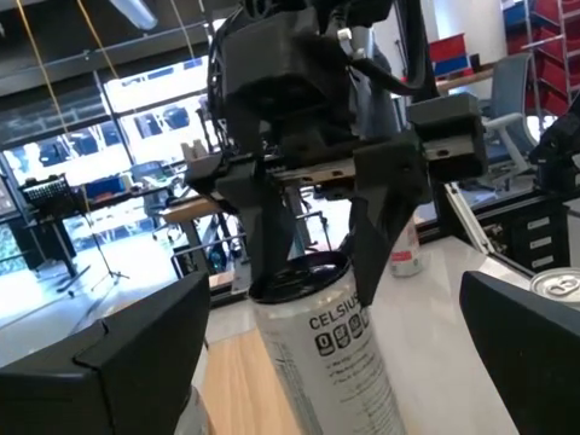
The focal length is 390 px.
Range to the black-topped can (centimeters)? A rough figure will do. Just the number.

18

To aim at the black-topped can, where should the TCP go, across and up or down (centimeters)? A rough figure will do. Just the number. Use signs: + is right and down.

(+0, +5)

